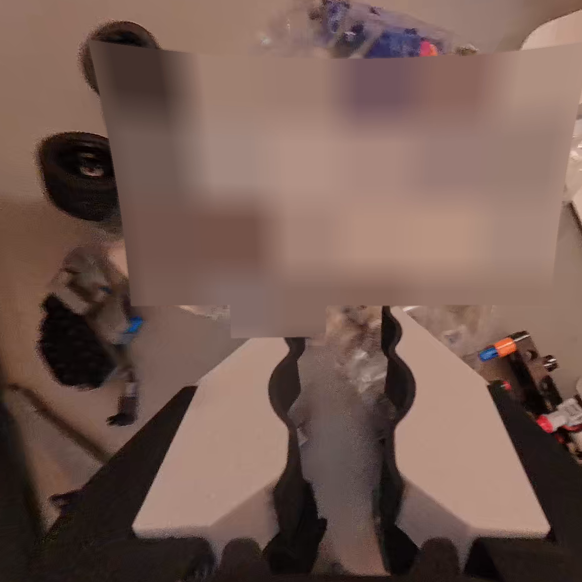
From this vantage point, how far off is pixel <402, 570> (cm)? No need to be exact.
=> I'd say 16 cm.
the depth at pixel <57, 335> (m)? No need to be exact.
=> That's 0.22 m.
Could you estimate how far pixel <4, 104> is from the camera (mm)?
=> Looks like 274 mm.
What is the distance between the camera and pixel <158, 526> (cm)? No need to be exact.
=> Around 6 cm.
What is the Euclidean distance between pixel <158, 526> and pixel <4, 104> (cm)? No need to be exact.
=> It's about 30 cm.
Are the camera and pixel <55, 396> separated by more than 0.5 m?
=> no
